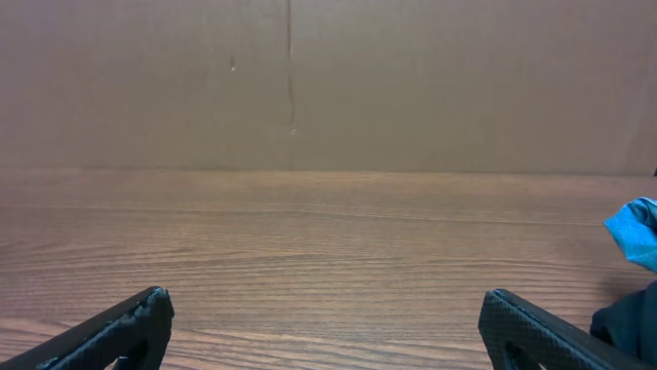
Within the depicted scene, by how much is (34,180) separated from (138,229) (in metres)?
0.336

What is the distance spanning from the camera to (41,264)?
1.312 feet

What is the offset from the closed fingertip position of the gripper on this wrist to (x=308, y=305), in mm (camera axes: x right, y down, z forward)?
(-17, 88, 240)

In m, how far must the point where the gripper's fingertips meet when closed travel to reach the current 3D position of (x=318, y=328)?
0.237

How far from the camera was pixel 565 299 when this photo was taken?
334 millimetres

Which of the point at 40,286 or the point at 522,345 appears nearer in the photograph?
the point at 522,345

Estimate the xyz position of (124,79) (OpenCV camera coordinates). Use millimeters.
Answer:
(-359, -186, 590)

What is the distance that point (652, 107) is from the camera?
55.3cm

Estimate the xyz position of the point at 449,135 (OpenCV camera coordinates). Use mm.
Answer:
(221, -87, 594)

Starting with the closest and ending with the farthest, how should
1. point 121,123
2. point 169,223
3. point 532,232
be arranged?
point 532,232
point 169,223
point 121,123

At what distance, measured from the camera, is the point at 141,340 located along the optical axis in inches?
3.17

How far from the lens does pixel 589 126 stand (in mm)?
573

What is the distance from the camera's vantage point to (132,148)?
64.7 cm

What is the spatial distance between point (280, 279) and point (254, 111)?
1.106 ft

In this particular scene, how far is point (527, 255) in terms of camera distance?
0.399 meters

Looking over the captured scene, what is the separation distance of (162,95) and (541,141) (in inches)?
26.92

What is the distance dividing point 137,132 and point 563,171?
2.632ft

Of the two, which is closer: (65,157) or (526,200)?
(526,200)

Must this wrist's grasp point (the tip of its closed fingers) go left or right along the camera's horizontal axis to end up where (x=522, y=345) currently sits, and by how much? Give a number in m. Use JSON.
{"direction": "right", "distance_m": 0.046}

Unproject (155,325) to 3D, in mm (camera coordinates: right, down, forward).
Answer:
(-45, 37, 87)

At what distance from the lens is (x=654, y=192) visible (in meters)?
0.537

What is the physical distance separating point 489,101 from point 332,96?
0.268 meters

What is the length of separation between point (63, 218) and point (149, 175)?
168 mm

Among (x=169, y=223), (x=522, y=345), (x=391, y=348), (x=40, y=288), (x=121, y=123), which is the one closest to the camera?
(x=522, y=345)

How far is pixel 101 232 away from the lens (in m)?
0.460

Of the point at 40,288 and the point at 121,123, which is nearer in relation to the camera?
the point at 40,288

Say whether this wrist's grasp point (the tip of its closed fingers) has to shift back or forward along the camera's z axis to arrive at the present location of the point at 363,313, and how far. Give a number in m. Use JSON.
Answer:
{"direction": "forward", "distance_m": 0.229}
